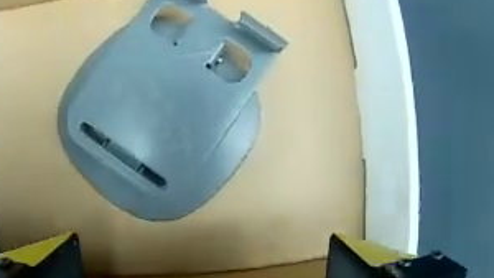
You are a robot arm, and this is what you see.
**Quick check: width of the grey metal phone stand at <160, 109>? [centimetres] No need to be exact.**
8 cm.

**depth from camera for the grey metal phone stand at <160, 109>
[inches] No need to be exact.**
6 in.

